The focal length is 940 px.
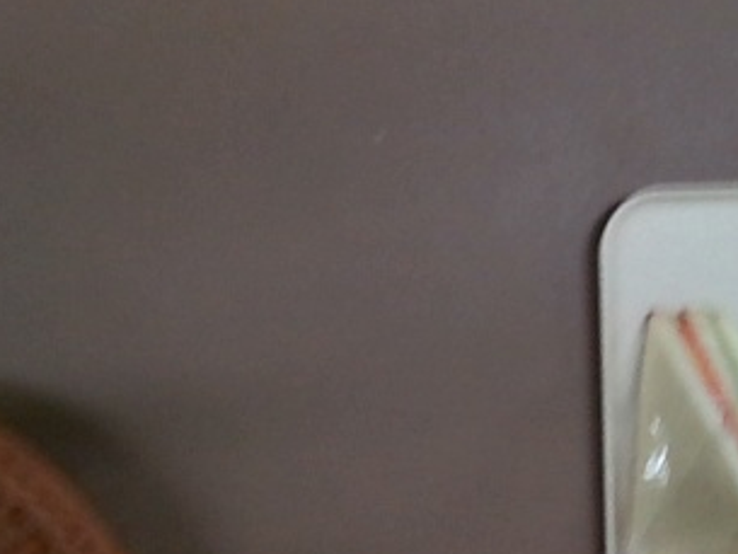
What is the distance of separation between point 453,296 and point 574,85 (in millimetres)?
127

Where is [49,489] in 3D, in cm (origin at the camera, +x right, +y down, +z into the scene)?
(-14.9, 10.0, 44.4)

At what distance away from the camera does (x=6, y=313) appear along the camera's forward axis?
0.491 metres

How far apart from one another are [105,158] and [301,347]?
13.4 cm

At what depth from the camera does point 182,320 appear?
1.627ft

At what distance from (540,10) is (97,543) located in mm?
346

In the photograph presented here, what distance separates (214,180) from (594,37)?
211mm

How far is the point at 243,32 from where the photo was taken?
1.630ft

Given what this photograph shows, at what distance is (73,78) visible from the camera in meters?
0.493

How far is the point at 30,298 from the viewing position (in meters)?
0.492

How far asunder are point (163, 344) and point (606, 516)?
0.257 meters

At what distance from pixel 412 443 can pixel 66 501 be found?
17.6cm

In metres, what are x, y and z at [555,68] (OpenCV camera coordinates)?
(0.098, -0.108, 0.504)

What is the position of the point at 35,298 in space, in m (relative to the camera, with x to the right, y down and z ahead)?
(-0.167, 0.013, 0.492)

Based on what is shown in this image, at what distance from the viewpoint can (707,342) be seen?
19.91 inches

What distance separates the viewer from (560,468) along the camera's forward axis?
0.505m

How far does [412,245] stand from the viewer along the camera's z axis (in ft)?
1.644

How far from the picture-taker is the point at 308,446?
1.637ft
